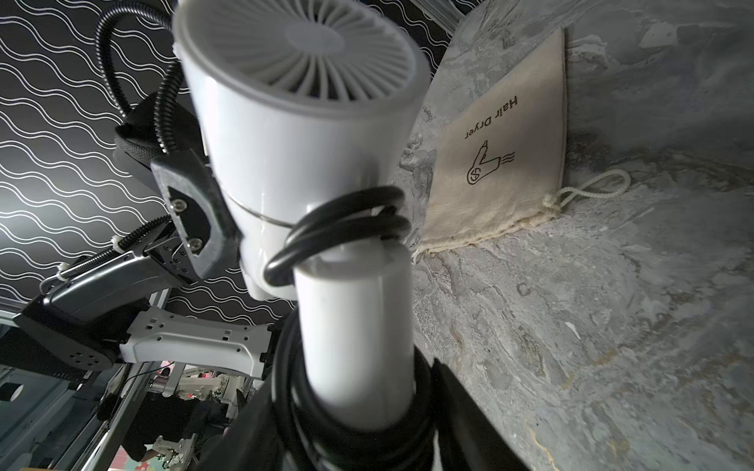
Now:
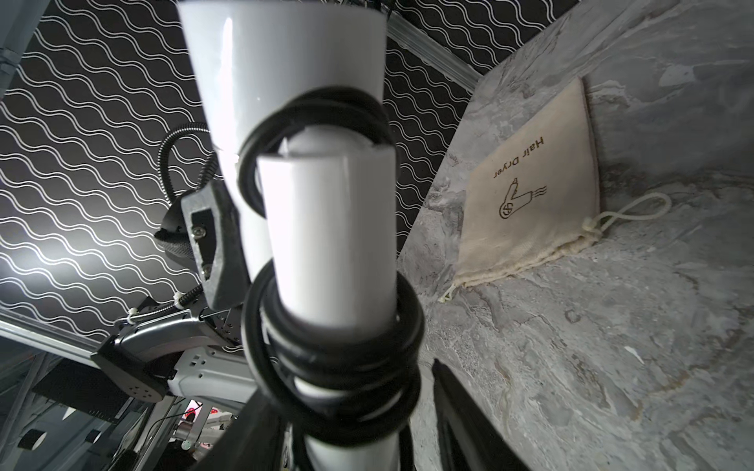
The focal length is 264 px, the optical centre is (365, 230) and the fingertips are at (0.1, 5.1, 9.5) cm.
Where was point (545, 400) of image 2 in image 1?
[491, 365]
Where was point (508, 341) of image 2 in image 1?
[464, 309]
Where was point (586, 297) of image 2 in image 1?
[538, 271]
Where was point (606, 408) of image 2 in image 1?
[542, 377]
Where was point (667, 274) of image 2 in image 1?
[614, 255]
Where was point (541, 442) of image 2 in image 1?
[483, 402]
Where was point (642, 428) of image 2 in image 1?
[569, 396]
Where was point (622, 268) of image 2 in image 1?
[574, 245]
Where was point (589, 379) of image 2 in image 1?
[530, 350]
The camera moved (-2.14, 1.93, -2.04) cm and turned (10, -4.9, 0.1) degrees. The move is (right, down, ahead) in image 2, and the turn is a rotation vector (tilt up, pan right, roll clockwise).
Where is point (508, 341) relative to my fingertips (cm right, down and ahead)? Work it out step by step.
Same point in image 1: (464, 309)
Lens distortion: small
With the camera's turn undone = (464, 309) rotated by (-10, 4.9, -0.1) degrees = (499, 367)
Shift in y = 367 - 341 = 26 px
Pixels from centre = 367 - 230 = 137 px
Depth = (focal length * move down - pixels from centre * move ahead) / shift = (264 * 1.93 - 137 * (-2.04)) / 26 = (509.52 - (-279.48)) / 26 = 789 / 26 = 30.3 cm
Right of the camera: about 16.6 cm
Down from the camera: about 11.9 cm
From the fingertips = (right, down, depth) - fingertips = (16.6, 11.9, 30.3) - (0.1, 5.1, 9.5) = (16.5, 6.8, 20.8) cm
If I closed now, would that point be between the fingertips? no
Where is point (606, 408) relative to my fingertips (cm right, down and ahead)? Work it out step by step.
Same point in image 1: (542, 377)
Lens distortion: small
With the camera's turn undone = (542, 377) rotated by (-10, 4.9, -0.1) degrees = (604, 458)
Shift in y = 458 - 408 = 50 px
Pixels from centre = 458 - 230 = 228 px
Depth = (focal length * move down - pixels from centre * move ahead) / shift = (264 * 1.93 - 228 * (-2.04)) / 50 = (509.52 - (-465.12)) / 50 = 974.64 / 50 = 19.5 cm
Right of the camera: about 18.0 cm
Down from the camera: about 12.3 cm
From the fingertips = (right, down, depth) - fingertips = (18.0, 12.3, 19.5) - (0.1, 5.1, 9.5) = (17.9, 7.2, 10.0) cm
If I closed now, would that point be between the fingertips? no
